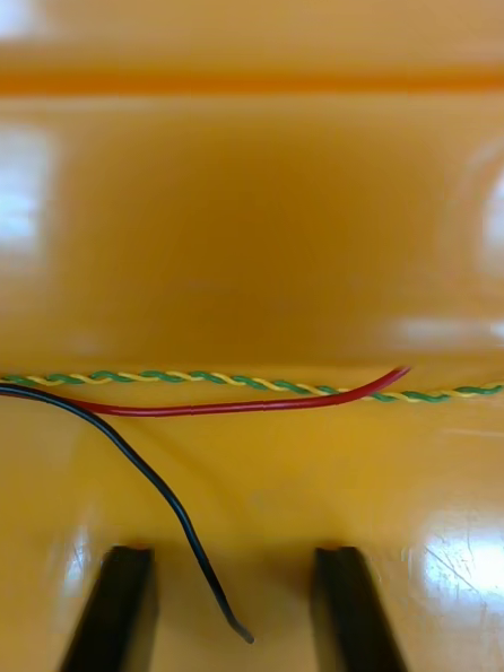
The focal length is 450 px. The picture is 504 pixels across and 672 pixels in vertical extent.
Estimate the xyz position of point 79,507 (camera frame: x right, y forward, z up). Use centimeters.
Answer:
(-3.9, 9.9, -3.9)

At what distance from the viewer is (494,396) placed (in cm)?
9.4

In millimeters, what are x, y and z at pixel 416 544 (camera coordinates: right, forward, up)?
(37, 101, -48)

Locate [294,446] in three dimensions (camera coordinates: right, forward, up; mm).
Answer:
(9, 96, -24)

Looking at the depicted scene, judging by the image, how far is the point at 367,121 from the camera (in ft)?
0.279

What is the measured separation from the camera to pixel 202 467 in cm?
9.7

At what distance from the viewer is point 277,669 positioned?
10.8cm

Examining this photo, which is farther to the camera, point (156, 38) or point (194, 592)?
point (194, 592)

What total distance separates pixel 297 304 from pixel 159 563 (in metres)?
0.068

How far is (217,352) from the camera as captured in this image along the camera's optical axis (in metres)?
0.093

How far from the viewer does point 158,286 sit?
3.57 inches

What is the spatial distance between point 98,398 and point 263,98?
6.8 cm

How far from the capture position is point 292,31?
0.080 m

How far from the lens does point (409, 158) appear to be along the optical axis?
8.6 cm

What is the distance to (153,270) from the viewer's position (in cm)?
9.0

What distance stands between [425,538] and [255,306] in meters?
0.065

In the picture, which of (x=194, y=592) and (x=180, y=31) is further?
(x=194, y=592)

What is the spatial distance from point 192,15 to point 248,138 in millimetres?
23

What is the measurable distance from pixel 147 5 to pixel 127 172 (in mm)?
29

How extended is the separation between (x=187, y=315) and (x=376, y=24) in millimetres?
63
